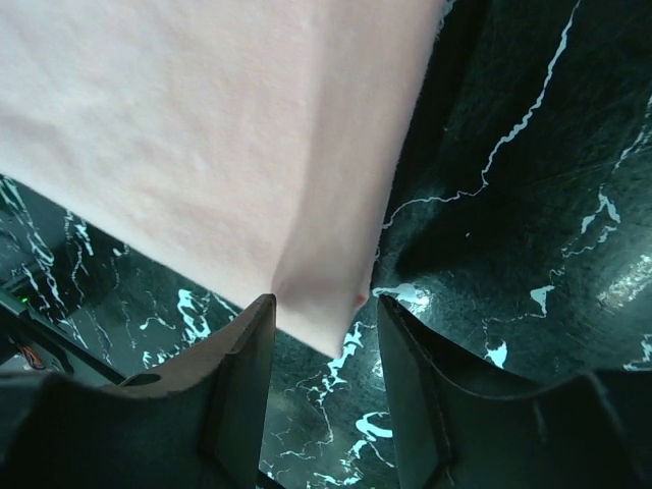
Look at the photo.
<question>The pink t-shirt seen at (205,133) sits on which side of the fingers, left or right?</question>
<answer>Left.</answer>
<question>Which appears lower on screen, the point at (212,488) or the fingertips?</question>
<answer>The point at (212,488).</answer>
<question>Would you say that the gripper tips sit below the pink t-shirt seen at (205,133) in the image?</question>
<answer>Yes.</answer>
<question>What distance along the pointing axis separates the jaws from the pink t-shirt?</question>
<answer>About 3.4 centimetres.</answer>
